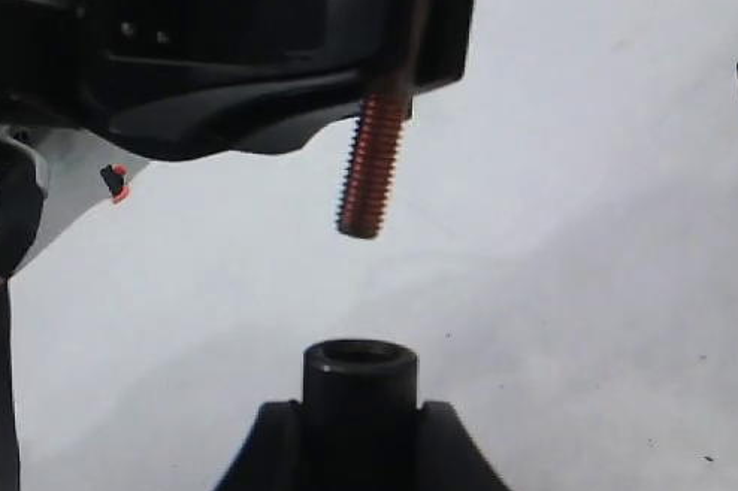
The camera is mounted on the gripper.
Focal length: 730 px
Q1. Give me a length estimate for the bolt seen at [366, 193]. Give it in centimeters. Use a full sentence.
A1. At full length, the bolt seen at [366, 193] measures close to 2.5 centimeters.

